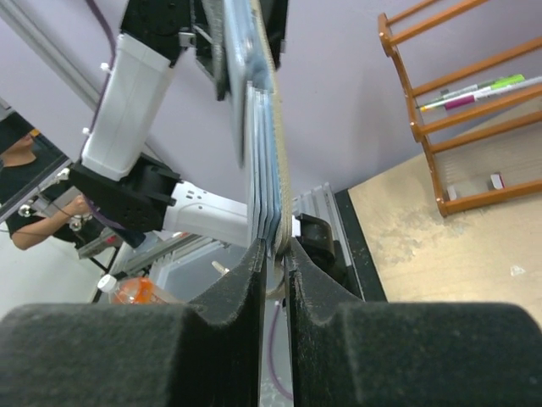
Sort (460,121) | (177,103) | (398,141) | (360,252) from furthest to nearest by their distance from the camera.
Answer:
(398,141)
(177,103)
(360,252)
(460,121)

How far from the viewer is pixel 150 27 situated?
29.9 centimetres

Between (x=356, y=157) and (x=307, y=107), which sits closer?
(x=307, y=107)

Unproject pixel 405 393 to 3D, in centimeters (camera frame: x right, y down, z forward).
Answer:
(1.1, 1.6, 2.9)

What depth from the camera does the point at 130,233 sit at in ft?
4.053

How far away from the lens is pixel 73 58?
0.613 meters

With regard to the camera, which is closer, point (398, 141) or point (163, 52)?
point (163, 52)

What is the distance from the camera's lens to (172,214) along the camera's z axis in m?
0.455

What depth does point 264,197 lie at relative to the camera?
0.462ft

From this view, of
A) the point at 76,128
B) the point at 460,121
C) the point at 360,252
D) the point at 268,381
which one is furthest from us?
the point at 76,128

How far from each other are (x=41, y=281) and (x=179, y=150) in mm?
2387

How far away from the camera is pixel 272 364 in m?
0.555

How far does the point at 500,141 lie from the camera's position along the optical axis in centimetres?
61.2

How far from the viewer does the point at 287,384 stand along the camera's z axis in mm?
516

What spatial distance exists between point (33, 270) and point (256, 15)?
295.1 cm

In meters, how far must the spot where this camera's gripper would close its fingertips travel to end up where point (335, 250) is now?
0.513

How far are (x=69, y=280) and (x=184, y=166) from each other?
2446 mm

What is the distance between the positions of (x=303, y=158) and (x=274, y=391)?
484 millimetres

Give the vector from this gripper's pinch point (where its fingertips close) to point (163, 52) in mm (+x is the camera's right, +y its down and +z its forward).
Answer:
(-108, -165, 167)

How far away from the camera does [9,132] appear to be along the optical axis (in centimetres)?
95.6

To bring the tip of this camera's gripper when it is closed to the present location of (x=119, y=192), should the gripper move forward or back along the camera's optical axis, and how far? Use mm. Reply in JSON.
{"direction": "forward", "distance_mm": 264}

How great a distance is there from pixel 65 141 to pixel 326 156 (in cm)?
71.6

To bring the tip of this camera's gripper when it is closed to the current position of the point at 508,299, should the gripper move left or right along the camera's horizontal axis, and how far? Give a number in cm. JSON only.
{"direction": "right", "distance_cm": 30.8}

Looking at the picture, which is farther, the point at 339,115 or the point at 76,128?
the point at 76,128

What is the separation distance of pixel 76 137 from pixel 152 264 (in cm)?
44.6

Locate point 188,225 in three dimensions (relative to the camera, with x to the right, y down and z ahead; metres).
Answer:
(-0.125, 0.024, 0.471)

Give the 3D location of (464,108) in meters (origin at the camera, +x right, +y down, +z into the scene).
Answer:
(0.286, -0.152, 0.501)
